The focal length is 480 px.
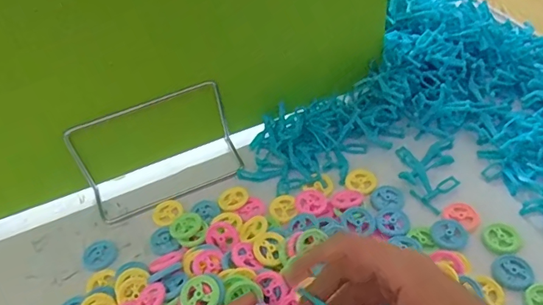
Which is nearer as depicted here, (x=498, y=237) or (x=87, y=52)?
(x=498, y=237)

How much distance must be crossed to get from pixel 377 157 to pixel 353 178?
3.7 centimetres

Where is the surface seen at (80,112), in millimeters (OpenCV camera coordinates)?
(-213, -45, 533)

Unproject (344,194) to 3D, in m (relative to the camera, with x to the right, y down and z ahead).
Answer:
(0.067, 0.039, 0.444)

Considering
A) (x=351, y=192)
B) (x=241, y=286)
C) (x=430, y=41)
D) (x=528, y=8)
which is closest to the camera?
(x=241, y=286)

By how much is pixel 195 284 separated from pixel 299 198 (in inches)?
5.22

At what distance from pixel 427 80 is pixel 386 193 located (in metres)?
0.140

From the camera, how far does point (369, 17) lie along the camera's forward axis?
0.488 metres

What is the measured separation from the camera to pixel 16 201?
506 millimetres

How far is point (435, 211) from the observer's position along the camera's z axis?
0.435 m

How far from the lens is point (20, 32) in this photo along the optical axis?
0.495 meters

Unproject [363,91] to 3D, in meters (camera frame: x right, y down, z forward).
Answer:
(0.103, -0.069, 0.540)

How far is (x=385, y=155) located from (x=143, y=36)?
295 mm

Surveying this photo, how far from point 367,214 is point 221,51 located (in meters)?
0.247

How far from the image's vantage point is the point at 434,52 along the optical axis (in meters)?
0.510

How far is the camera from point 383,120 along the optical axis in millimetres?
494

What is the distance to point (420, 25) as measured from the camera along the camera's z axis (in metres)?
0.544

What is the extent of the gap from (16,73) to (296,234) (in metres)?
0.336

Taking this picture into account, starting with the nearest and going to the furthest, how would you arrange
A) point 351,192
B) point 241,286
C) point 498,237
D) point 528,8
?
point 241,286, point 498,237, point 351,192, point 528,8

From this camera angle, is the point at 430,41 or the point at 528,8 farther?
the point at 528,8

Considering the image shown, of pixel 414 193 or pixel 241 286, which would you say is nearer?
pixel 241 286

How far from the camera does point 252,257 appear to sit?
0.396 meters

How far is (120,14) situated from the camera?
1.730ft
